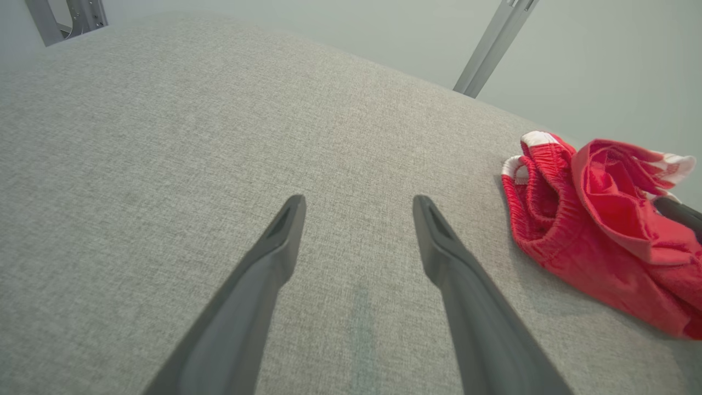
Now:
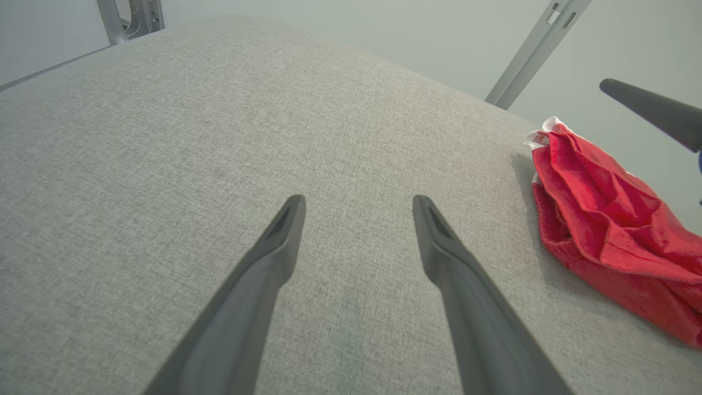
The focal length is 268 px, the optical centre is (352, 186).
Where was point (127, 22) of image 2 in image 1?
[67, 27]
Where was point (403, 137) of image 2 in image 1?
[359, 136]
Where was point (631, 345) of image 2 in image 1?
[616, 346]
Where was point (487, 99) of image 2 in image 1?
[455, 85]
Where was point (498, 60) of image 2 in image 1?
[463, 46]
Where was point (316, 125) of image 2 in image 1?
[257, 129]
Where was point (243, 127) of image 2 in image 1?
[167, 138]
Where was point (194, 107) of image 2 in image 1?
[108, 119]
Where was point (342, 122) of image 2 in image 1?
[288, 123]
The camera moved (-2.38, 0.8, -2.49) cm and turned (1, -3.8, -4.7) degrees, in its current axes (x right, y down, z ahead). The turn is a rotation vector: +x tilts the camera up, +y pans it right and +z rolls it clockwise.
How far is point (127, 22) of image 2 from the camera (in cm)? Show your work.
Same point in image 1: (67, 27)
Lens distortion: too large to triangulate
Depth by eye ≈ 73.7 cm
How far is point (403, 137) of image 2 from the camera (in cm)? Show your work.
Same point in image 1: (359, 136)
Lens distortion: small
Corrected for the turn = (359, 136) rotated by (-1, 3.8, 4.7) degrees = (381, 142)
Parallax in x = 381 - 403 = -22 px
Pixels from centre = 381 - 352 = 29 px
Depth = (focal length * move right - pixels from centre * move ahead) / parallax = (268 * (-2.38) - 29 * (-2.49)) / (-22) = (-637.84 - (-72.21)) / (-22) = -565.63 / (-22) = 25.7 cm
